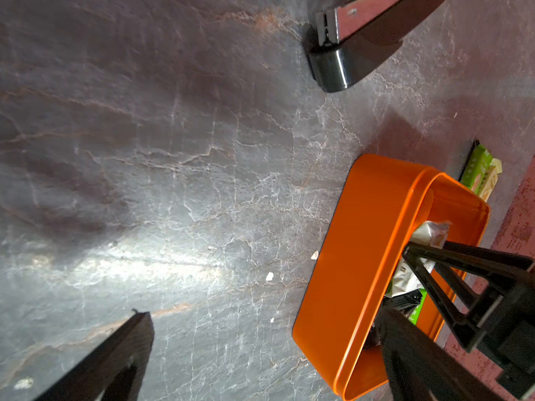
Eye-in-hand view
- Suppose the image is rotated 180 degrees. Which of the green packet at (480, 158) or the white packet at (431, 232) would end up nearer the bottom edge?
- the green packet
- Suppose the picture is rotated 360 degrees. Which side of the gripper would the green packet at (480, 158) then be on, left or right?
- right
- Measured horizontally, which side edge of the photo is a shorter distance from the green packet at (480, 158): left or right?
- right
